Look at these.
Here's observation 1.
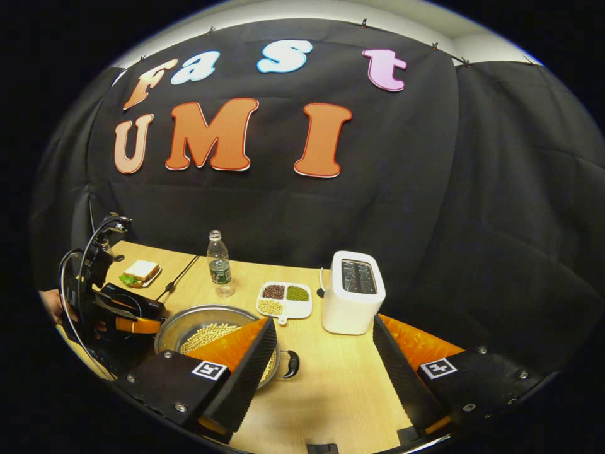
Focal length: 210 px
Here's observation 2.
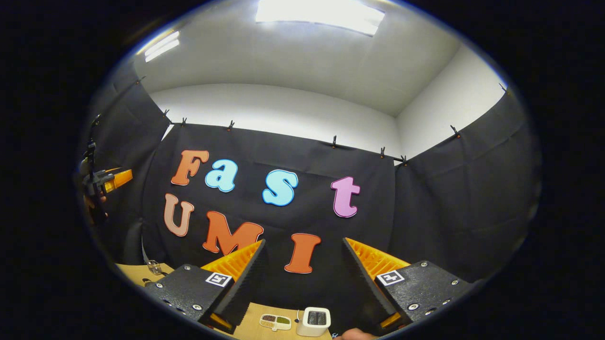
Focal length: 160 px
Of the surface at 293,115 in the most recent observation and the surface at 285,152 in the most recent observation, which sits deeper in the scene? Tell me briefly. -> The surface at 293,115 in the most recent observation lies farther out.
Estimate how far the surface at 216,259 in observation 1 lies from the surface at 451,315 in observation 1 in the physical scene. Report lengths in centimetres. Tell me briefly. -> 86.5 cm or so.
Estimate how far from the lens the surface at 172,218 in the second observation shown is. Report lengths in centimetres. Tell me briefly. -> Maybe 60.2 cm.
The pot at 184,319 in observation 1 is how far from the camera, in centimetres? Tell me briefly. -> Roughly 35.5 cm.
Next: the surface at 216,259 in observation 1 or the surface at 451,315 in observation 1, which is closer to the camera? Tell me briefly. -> The surface at 216,259 in observation 1 is closest.
